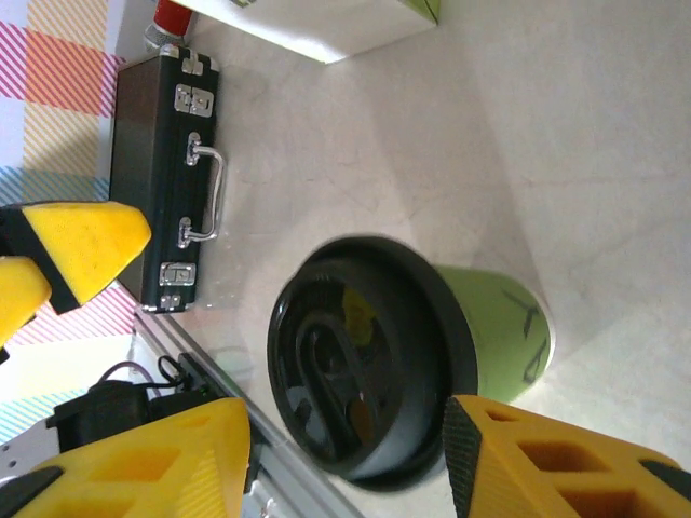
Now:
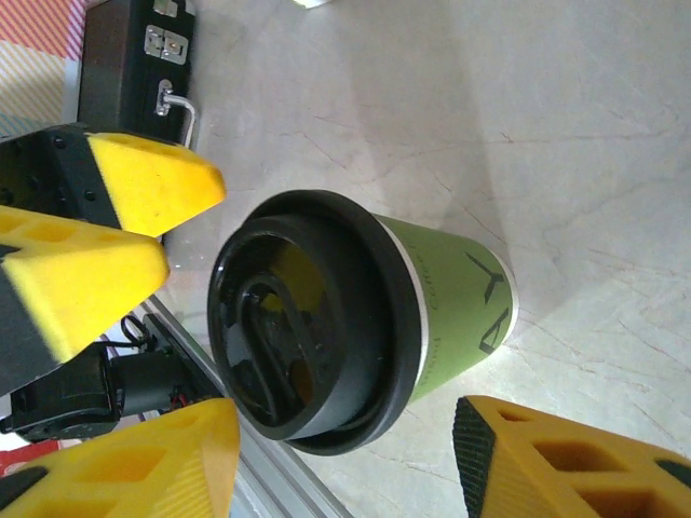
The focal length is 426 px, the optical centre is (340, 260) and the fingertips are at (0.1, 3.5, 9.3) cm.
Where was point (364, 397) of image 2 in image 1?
[422, 435]
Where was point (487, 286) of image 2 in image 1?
[525, 321]
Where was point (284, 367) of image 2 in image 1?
[342, 406]
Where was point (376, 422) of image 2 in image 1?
[433, 461]
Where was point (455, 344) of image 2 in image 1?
[501, 379]
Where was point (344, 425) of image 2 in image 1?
[403, 465]
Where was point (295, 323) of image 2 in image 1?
[352, 362]
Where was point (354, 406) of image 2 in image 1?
[413, 444]
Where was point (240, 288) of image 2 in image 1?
[298, 329]
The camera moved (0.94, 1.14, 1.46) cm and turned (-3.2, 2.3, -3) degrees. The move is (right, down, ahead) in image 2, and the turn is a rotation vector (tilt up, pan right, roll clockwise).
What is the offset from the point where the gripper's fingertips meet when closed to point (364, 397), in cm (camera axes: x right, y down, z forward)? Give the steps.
Same point in image 1: (422, 435)
Lens distortion: small
Without the rotation = (422, 435) rotated by (3.2, -2.3, 3) degrees = (394, 410)
Parallax in x = 394 - 364 = 30 px
Pixels from centre = 394 - 340 = 54 px
Depth = (focal length * move right - pixels from centre * move ahead) / parallax = (426 * 0.94 - 54 * 1.46) / 30 = (400.44 - 78.84) / 30 = 321.6 / 30 = 10.7 cm
Right of the camera = (x - centre x) * depth / focal length = (364 - 340) * 10.7 / 426 = 0.6 cm
Down from the camera = (y - centre y) * depth / focal length = (397 - 260) * 10.7 / 426 = 3.4 cm
From the fingertips = (right, down, depth) - fingertips = (0.6, 3.4, 10.7) - (0.1, 3.5, 9.3) = (0.5, -0.1, 1.4) cm
If I closed now, would that point be between the fingertips? maybe
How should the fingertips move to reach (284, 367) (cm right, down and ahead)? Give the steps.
Same point in image 1: (342, 406)
Lens distortion: small
Without the rotation = (342, 406) rotated by (3.2, -2.3, 3) degrees = (318, 379)
Parallax in x = 318 - 284 = 34 px
Pixels from centre = 318 - 340 = -22 px
Depth = (focal length * move right - pixels from centre * move ahead) / parallax = (426 * 0.94 - (-22) * 1.46) / 34 = (400.44 - (-32.12)) / 34 = 432.56 / 34 = 12.7 cm
Right of the camera = (x - centre x) * depth / focal length = (284 - 340) * 12.7 / 426 = -1.7 cm
Down from the camera = (y - centre y) * depth / focal length = (367 - 260) * 12.7 / 426 = 3.2 cm
From the fingertips = (right, down, depth) - fingertips = (-1.7, 3.2, 12.7) - (0.1, 3.5, 9.3) = (-1.8, -0.3, 3.4) cm
If I closed now, would that point be between the fingertips? no
